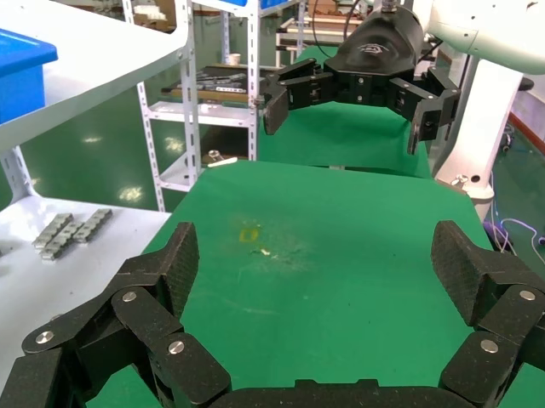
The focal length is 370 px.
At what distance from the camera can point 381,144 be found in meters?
1.467

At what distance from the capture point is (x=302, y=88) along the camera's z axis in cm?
30.8

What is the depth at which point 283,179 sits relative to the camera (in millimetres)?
814

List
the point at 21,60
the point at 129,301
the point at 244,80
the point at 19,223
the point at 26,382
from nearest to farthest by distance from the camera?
the point at 26,382
the point at 129,301
the point at 21,60
the point at 19,223
the point at 244,80

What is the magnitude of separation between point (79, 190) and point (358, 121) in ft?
5.610

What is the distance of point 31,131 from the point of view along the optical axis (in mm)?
387

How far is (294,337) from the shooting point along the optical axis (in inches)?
18.65

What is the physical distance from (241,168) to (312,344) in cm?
47.2

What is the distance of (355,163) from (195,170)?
2.733 ft

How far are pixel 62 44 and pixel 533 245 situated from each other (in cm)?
232.4

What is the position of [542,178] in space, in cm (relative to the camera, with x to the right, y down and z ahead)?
(198.7, -19.2, 262.6)

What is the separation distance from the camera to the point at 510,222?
7.139ft

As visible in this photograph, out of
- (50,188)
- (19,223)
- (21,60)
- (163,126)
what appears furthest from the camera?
(163,126)

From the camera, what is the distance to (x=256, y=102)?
144.6 cm

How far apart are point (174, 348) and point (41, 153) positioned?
3000mm

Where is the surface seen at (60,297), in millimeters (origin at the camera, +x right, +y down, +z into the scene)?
(-363, 160, 645)

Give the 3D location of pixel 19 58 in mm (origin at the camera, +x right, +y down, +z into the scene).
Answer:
(-232, -134, 349)

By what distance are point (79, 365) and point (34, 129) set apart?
1.221 ft

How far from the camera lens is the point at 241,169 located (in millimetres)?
836

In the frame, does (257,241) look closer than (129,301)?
No

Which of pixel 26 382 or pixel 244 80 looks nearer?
pixel 26 382

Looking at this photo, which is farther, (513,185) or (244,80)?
(513,185)

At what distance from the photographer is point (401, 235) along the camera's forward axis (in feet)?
2.175
